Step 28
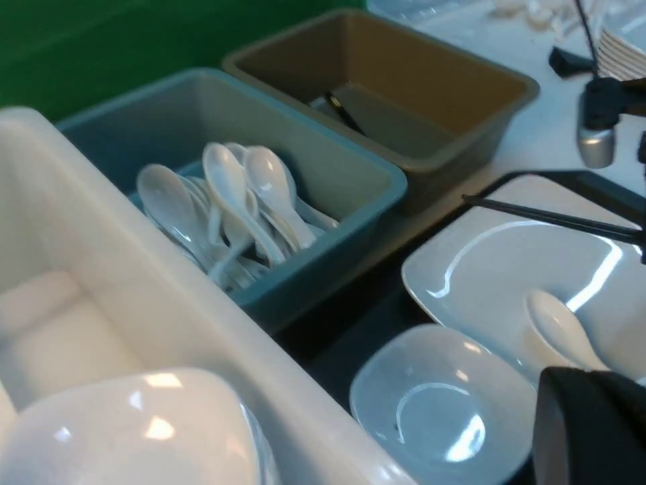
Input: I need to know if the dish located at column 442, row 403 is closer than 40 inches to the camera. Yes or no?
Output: yes
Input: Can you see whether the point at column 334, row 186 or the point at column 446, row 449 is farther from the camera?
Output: the point at column 334, row 186
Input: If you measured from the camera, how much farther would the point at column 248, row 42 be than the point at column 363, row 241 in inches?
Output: around 8.5 inches
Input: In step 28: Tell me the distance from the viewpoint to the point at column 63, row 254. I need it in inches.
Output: around 22.4 inches
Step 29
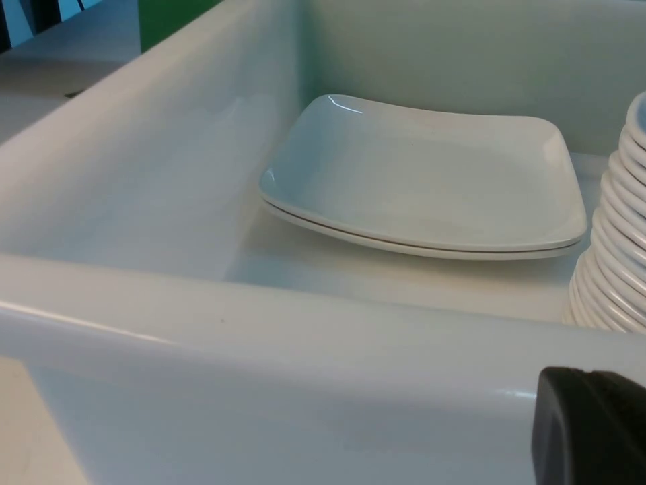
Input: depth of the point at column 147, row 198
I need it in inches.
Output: around 12.0 inches
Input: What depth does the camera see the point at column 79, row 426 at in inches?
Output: around 9.0 inches
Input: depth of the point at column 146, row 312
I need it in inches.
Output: around 6.3 inches
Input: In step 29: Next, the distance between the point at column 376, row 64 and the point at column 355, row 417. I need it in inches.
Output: around 19.7 inches
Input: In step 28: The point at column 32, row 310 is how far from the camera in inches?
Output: around 21.9 inches
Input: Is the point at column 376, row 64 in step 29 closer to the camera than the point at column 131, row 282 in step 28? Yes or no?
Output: no
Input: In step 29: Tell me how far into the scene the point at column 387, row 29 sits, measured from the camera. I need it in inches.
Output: around 22.7 inches
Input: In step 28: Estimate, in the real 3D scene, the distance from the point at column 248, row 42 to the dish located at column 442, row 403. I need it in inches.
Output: around 20.0 inches
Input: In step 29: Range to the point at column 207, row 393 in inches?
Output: around 6.1 inches
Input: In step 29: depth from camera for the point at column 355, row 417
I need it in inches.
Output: around 5.7 inches
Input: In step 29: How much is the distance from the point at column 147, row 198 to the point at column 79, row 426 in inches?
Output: around 4.6 inches
